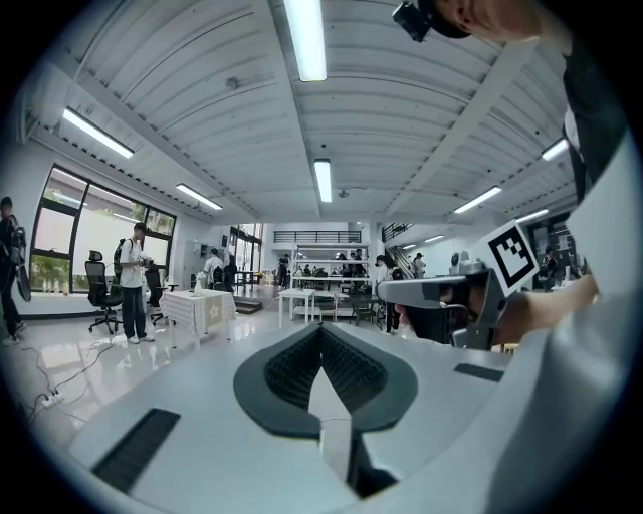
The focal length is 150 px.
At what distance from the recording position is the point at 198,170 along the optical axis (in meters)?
1.893

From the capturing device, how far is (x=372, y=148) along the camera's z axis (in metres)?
1.738

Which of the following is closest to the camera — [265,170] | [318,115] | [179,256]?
[318,115]

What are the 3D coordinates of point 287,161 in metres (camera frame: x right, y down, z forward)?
(-0.493, -1.403, 2.053)

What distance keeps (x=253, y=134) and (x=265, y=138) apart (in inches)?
6.29

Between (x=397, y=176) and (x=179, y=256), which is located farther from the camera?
(x=179, y=256)

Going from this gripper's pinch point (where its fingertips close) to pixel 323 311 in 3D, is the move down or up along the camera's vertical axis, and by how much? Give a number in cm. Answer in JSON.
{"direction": "down", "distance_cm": 123.9}

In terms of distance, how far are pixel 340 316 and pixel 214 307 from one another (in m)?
2.659

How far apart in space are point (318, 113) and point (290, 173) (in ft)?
3.907

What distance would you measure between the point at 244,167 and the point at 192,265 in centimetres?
292.3

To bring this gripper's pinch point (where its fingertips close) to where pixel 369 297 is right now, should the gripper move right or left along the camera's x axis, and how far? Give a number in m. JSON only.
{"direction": "right", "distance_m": 0.963}

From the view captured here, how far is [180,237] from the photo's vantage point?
2.999 metres

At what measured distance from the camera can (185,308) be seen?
4.294ft

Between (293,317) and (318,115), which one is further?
(293,317)

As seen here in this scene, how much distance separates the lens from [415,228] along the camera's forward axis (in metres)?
4.624

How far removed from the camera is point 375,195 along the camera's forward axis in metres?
3.053

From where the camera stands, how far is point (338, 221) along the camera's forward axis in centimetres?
396.6

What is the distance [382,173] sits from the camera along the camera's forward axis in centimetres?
227.7

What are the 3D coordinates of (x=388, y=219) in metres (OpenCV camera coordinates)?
(1.833, -0.929, 3.830)

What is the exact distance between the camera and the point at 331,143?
5.599 feet

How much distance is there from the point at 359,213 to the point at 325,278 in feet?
6.527

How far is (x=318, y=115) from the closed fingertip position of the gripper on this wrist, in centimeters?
194.8

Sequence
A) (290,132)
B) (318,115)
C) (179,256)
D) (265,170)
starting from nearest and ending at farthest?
1. (318,115)
2. (290,132)
3. (265,170)
4. (179,256)

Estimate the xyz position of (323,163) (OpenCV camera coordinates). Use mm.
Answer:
(30, -1082, 1645)

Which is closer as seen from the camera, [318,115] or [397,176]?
[318,115]

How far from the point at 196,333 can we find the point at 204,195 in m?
2.900

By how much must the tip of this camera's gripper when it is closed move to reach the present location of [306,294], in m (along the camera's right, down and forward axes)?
(-0.252, 0.690, 2.553)
